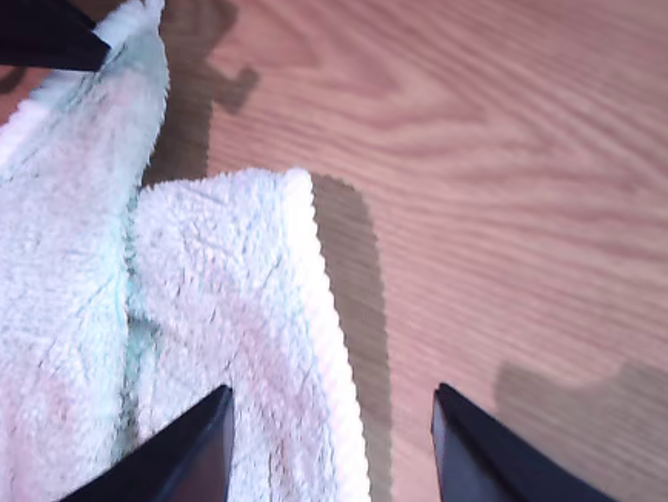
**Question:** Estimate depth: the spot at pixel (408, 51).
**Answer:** approx. 0.267 m

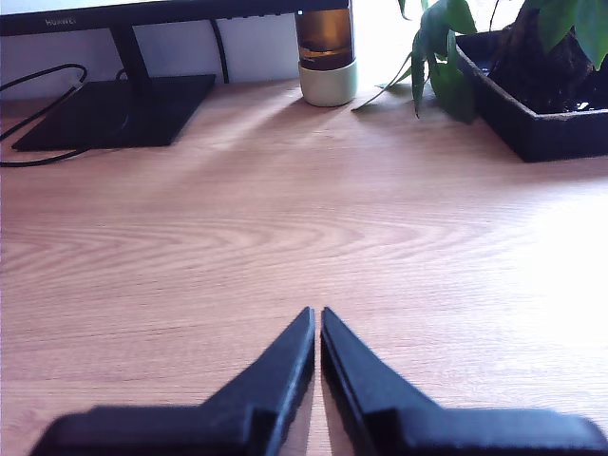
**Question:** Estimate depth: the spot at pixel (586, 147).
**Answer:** approx. 0.338 m

